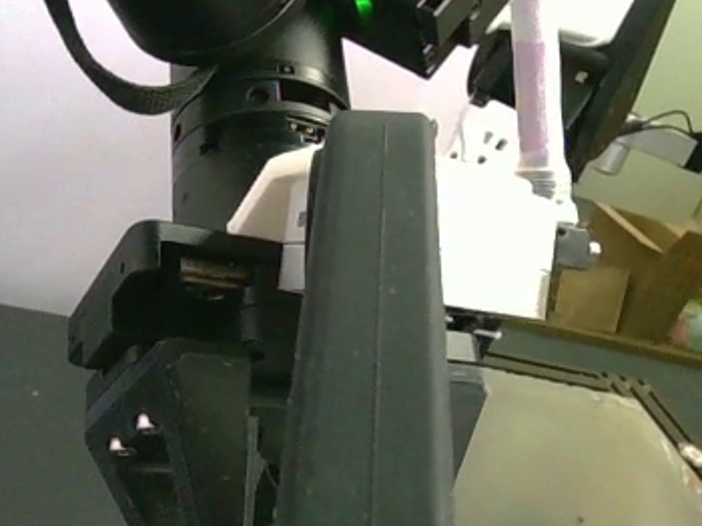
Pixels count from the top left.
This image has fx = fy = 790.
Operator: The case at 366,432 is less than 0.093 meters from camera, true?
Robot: yes
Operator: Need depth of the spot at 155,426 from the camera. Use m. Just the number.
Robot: 0.184
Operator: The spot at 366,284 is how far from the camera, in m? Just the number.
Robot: 0.073
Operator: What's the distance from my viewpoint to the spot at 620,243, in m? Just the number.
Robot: 3.185
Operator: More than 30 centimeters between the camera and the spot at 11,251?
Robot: yes
